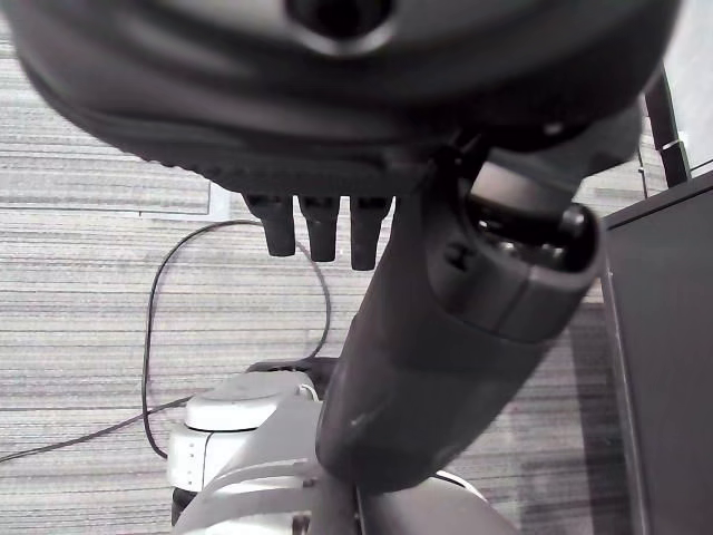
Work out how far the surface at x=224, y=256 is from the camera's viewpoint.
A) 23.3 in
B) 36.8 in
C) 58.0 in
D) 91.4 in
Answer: A) 23.3 in
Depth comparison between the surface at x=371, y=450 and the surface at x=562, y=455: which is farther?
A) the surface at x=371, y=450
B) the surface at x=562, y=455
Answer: B) the surface at x=562, y=455
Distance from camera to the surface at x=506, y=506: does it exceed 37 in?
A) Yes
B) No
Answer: B) No
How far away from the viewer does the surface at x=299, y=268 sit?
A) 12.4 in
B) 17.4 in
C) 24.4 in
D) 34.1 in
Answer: C) 24.4 in
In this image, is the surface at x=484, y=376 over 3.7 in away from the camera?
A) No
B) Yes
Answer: A) No
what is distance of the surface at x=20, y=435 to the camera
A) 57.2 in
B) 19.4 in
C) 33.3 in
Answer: B) 19.4 in
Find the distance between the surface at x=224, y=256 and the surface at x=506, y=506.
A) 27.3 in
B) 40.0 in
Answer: A) 27.3 in
